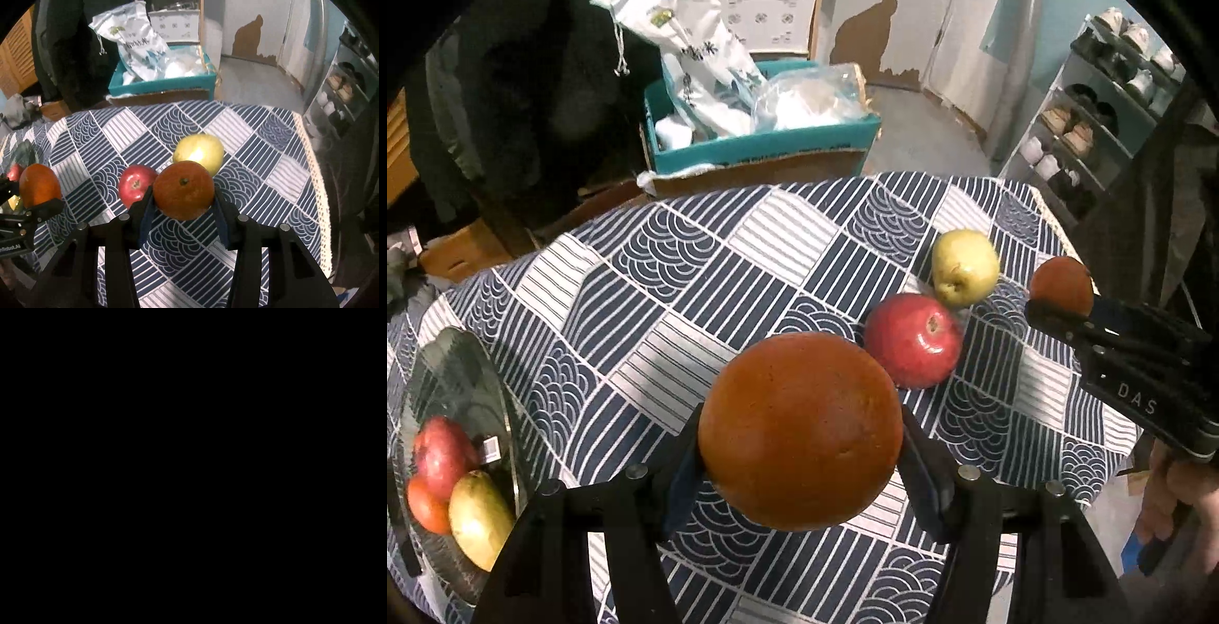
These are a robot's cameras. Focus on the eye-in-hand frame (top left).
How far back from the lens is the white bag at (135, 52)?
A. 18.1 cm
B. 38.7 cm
B. 38.7 cm
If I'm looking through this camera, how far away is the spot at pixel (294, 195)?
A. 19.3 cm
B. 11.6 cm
A. 19.3 cm
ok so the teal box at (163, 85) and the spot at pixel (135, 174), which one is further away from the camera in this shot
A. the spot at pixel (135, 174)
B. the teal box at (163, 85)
B. the teal box at (163, 85)
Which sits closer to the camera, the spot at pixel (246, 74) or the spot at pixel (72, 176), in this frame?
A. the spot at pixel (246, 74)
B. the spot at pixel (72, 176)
B. the spot at pixel (72, 176)
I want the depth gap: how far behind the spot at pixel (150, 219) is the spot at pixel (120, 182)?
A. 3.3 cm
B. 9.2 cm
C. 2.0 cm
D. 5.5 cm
B. 9.2 cm
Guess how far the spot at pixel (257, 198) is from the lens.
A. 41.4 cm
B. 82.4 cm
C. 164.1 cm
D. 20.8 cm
D. 20.8 cm
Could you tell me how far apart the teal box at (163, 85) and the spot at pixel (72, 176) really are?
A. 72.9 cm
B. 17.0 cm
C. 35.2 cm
C. 35.2 cm
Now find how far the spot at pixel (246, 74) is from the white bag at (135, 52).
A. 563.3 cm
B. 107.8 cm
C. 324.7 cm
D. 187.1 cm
B. 107.8 cm
